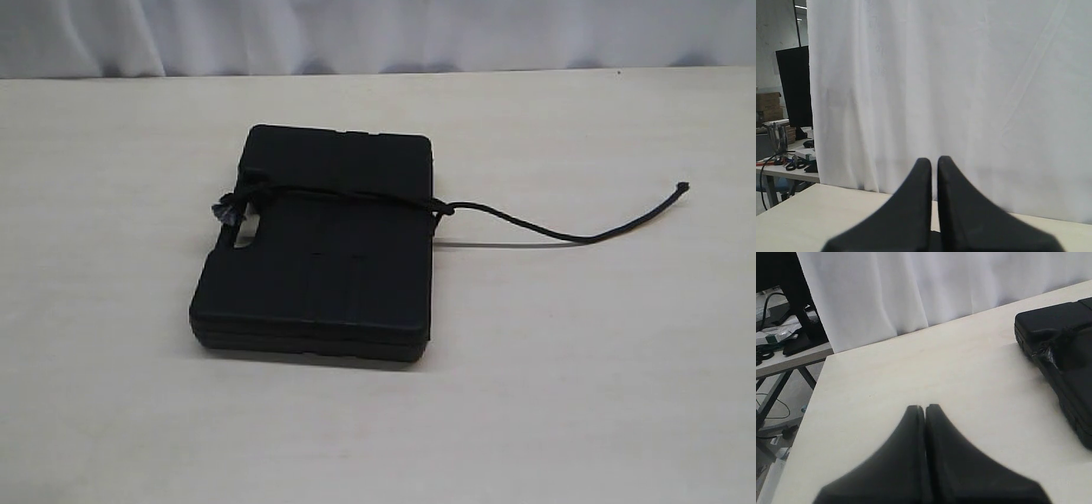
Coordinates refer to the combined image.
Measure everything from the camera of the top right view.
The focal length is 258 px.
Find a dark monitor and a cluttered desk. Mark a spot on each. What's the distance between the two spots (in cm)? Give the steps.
Dark monitor: pixel (794, 84), depth ~ 138.6 cm
Cluttered desk: pixel (793, 160), depth ~ 128.4 cm
Difference in the image plane ~ 38.6 cm
Depth difference = 138.6 - 128.4 = 10.2 cm
Distance = sqrt(difference in the image plane**2 + depth difference**2) = sqrt(38.6**2 + 10.2**2) = 39.9 cm
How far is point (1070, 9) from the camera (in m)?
0.616
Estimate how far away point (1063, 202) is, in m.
0.687
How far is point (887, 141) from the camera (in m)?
0.893
